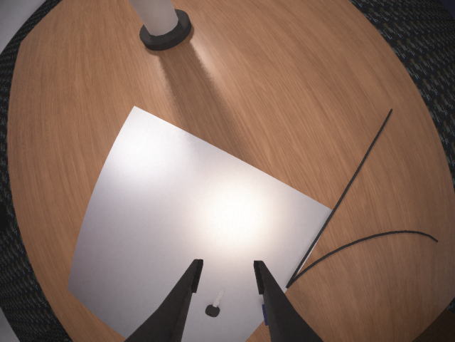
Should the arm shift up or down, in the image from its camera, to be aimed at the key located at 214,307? The gripper should go down.
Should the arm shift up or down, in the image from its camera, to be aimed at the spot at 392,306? The gripper should go down.
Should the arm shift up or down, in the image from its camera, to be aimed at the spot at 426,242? The gripper should go down.
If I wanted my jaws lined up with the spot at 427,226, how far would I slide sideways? 354 millimetres right, roughly.
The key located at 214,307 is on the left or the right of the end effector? Going by the photo, left.
